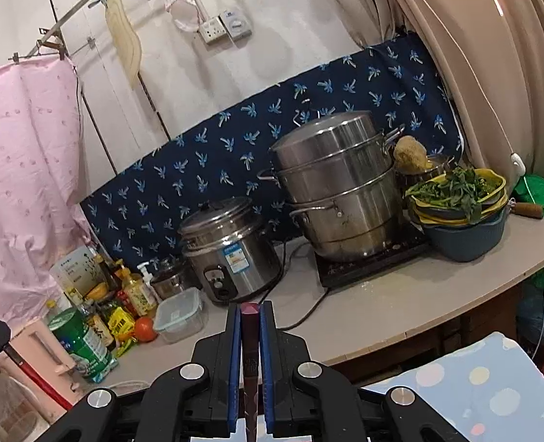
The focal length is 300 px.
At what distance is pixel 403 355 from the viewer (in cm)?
59.1

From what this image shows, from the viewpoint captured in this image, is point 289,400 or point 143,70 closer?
point 289,400

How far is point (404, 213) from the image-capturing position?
0.723 meters

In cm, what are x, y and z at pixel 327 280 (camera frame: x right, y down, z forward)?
(13.0, 13.7, 68.4)

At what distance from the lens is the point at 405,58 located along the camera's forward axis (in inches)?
32.40

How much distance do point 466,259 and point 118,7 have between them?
1.217 metres

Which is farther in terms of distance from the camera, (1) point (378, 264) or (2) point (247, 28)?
(2) point (247, 28)

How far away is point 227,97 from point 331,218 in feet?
2.182

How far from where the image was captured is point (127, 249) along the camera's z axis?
1129 mm

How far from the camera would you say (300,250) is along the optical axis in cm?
100.8

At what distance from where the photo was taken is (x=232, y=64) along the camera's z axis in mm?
1002

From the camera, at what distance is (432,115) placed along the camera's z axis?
808 millimetres

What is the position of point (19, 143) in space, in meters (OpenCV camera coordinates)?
(-0.882, -0.295, 0.752)

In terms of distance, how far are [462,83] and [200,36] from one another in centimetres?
93.0

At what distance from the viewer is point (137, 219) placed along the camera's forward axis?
108.5cm

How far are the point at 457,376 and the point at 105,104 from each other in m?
1.406

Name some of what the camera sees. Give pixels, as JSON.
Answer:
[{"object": "dark maroon chopstick", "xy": [249, 398]}]

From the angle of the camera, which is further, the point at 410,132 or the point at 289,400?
the point at 410,132
